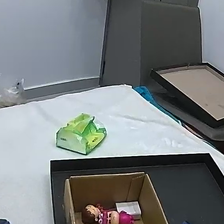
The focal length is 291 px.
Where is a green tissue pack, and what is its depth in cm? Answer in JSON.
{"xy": [82, 134], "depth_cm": 77.5}
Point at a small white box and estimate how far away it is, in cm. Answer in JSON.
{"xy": [128, 208], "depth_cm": 57.9}
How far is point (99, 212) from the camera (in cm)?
55.8
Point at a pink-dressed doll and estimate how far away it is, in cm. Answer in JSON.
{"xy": [106, 216], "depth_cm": 54.8}
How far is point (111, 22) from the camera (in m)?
1.93
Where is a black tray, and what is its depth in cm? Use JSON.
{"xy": [202, 182], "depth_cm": 70.1}
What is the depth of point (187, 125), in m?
0.99
